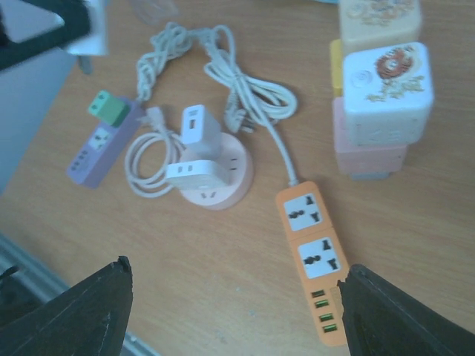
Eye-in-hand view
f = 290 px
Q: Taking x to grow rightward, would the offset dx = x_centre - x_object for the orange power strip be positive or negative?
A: negative
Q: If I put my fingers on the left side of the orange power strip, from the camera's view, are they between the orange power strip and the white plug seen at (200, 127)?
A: yes
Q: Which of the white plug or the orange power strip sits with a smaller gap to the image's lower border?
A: the orange power strip
